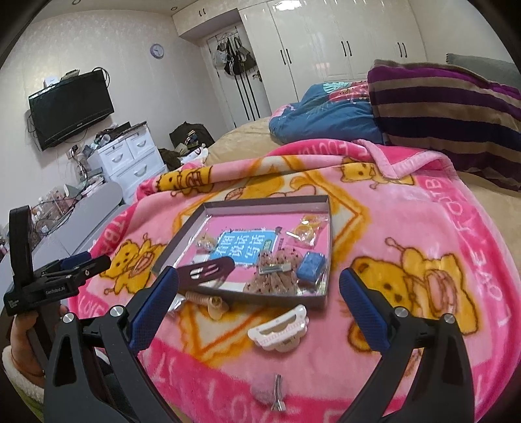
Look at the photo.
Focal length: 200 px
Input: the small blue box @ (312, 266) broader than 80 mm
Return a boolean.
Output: false
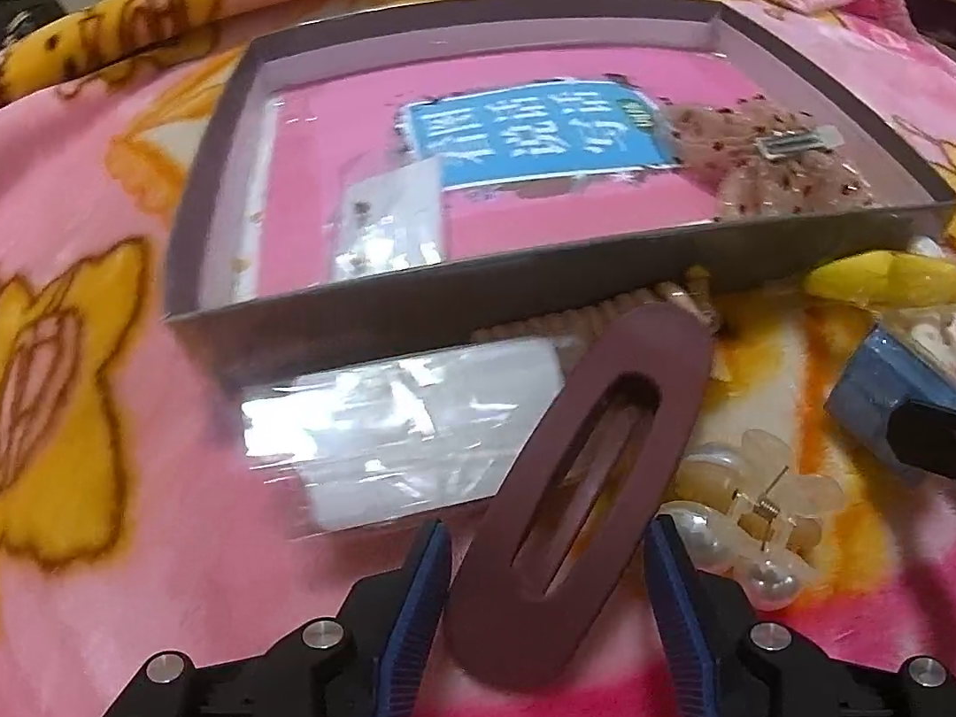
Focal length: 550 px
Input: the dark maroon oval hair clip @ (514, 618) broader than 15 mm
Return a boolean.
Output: true
